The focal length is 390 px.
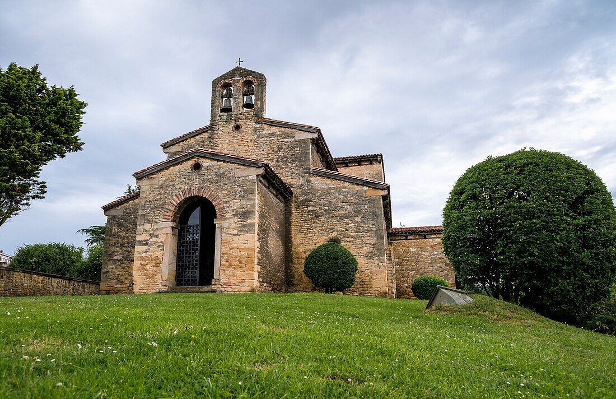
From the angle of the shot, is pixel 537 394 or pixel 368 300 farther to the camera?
pixel 368 300

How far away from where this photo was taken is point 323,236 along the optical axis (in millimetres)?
17297

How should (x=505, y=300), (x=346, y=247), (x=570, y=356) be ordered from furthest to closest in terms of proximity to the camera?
(x=346, y=247), (x=505, y=300), (x=570, y=356)

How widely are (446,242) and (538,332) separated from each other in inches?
153

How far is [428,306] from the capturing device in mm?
9898

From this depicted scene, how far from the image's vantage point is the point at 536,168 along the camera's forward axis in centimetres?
1020

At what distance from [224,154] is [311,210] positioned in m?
5.02

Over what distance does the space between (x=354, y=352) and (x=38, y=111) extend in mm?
14990

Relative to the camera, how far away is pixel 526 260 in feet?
31.1

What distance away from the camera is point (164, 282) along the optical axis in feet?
45.8

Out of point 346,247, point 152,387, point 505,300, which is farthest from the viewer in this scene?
point 346,247

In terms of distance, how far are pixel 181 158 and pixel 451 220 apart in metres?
10.0

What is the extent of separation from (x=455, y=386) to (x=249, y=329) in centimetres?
293

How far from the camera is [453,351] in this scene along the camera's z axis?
16.7 feet

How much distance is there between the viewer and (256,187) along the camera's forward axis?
14008 mm

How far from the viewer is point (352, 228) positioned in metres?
17.0

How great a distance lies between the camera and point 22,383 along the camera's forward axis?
3051 mm

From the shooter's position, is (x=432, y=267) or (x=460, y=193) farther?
(x=432, y=267)

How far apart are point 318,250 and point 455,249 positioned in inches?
243

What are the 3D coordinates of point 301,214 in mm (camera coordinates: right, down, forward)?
(-321, 680, 17781)

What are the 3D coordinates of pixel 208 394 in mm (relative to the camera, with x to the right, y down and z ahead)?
(-843, 1646, 3273)

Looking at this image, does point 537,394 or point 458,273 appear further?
point 458,273

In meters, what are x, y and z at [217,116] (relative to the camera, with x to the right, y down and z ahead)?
(-4.61, -4.21, 19.64)
